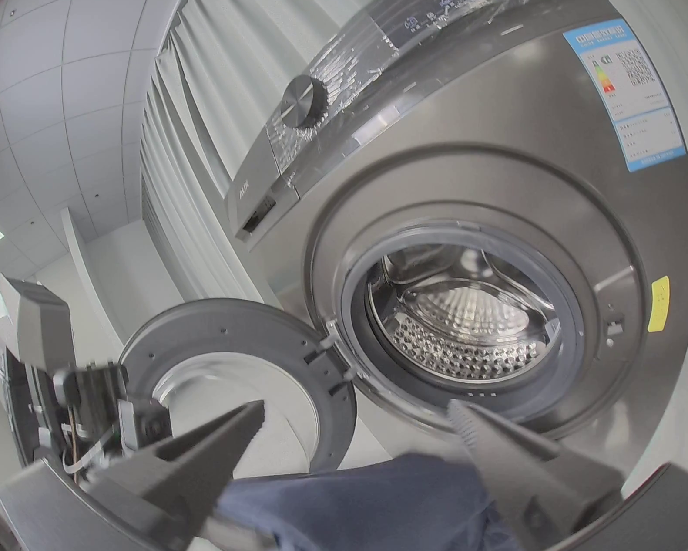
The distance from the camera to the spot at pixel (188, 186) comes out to 136.6 cm.
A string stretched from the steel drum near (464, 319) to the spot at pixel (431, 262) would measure 16.7 cm.
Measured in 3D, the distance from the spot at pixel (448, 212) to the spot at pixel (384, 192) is 6.8 cm.
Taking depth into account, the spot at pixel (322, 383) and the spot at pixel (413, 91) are 41.1 cm apart.
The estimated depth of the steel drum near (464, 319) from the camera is 52.3 cm.
